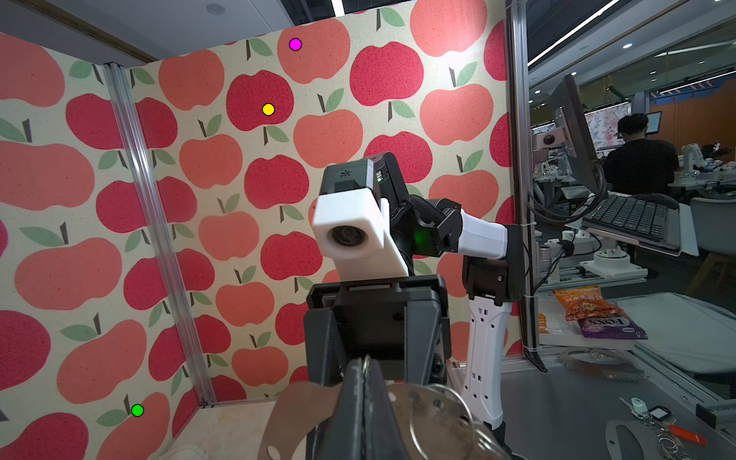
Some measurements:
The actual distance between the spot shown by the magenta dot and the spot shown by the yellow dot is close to 6.5 inches.
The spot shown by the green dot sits 25.3 inches from the camera.
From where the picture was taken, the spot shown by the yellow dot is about 27.1 inches away.
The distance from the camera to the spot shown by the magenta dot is 25.9 inches.
